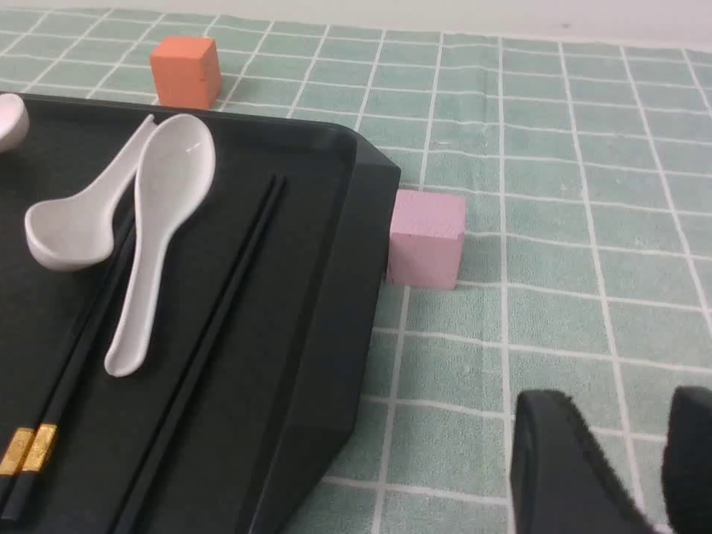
Measured in 3D, the distance from the white spoon @ 155,222 to the pale pink cube @ 426,237 is 5.3 inches.
Point 109,398 is at a depth of 10.5 inches.
From point 329,247 to point 225,82 it is 7.8 inches.
Measured from the camera, point 254,268 is 12.9 inches away.
The camera sees the white spoon @ 155,222 at a depth of 13.0 inches.
The distance separating point 254,268 and point 109,398 is roughly 3.7 inches.
The photo places the pale pink cube @ 426,237 at a depth of 12.1 inches.
The z-distance from the camera to point 225,82 is 18.7 inches.
